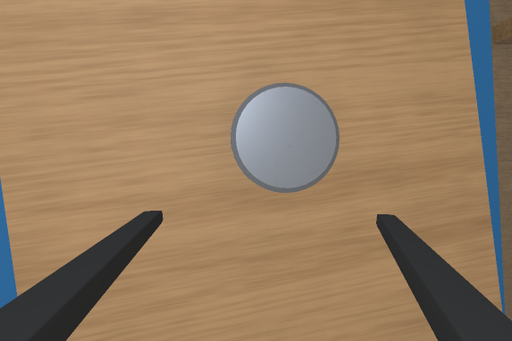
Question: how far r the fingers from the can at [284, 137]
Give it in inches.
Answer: About 5.3 in.

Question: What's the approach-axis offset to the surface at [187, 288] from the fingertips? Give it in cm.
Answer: About 12.1 cm.

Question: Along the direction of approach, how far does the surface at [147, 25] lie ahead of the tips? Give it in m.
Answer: About 0.176 m.

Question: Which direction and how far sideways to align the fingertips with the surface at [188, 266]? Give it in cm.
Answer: Left 7.8 cm.

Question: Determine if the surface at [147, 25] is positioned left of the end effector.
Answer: Yes.

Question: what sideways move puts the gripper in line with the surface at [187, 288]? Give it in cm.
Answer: Left 7.8 cm.

